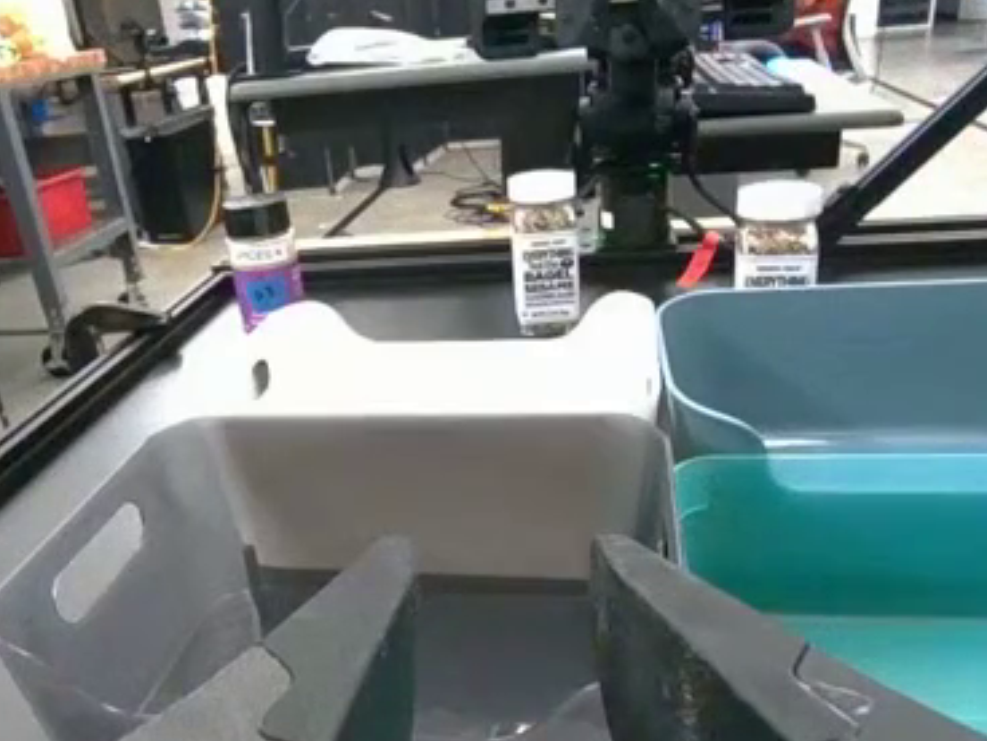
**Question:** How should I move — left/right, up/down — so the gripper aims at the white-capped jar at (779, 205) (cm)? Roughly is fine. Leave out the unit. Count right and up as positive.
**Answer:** (+18, +0)

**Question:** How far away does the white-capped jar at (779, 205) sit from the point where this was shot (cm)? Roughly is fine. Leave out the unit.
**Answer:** 48

